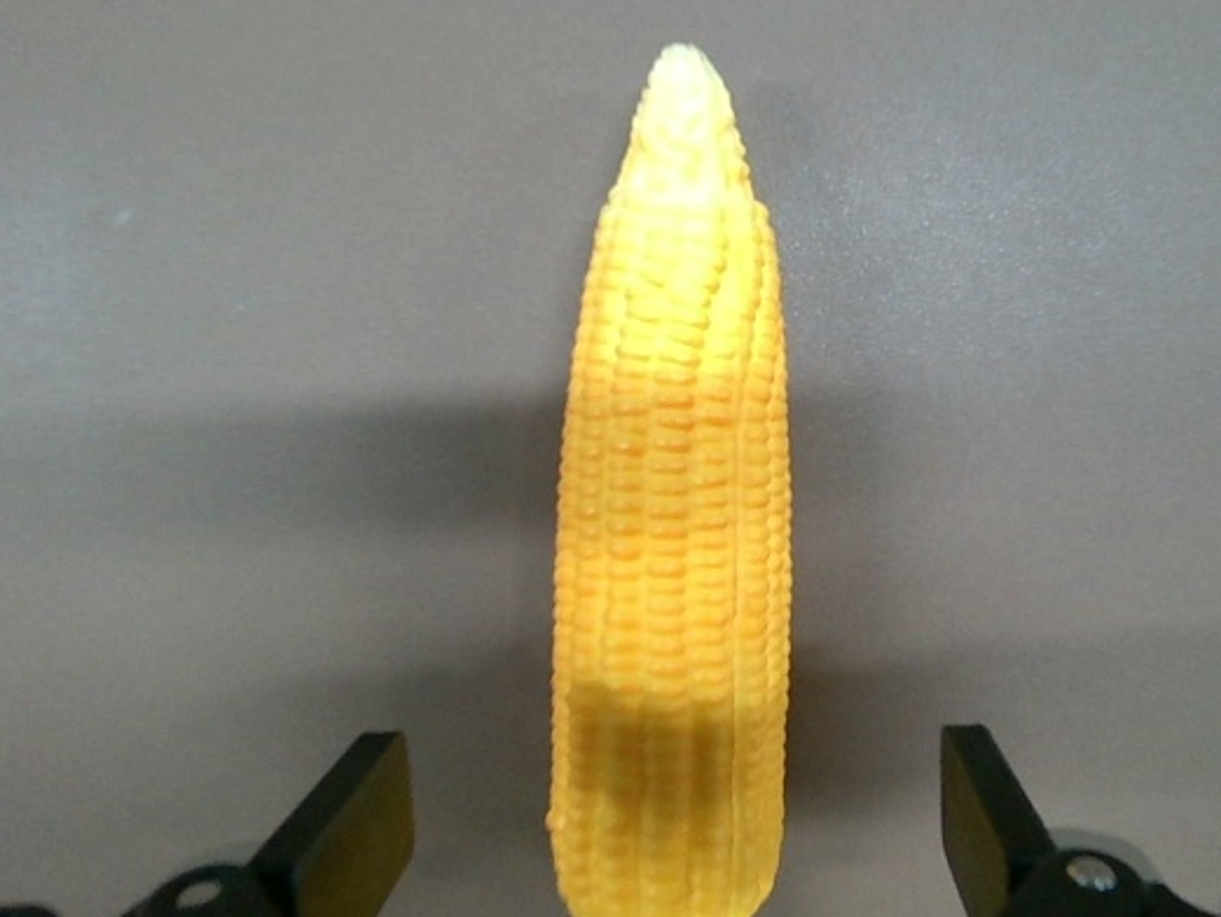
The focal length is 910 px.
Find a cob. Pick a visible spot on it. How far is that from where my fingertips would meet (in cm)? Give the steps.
Where the fingertips would meet: at (678, 740), depth ≈ 16.4 cm
Cob: at (672, 534), depth ≈ 16.5 cm
Forward = object depth − fingertip depth = 16.5 − 16.4 = 0.1 cm
Right of the fingertips ≈ -0.1 cm
Down from the fingertips ≈ -3.7 cm
Distance = √(forward² + right² + down²) = √(0.1² + (-0.1)² + (-3.7)²) = 3.7 cm
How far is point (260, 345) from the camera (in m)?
0.207
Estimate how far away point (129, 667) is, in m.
0.213
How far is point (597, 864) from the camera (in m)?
0.171
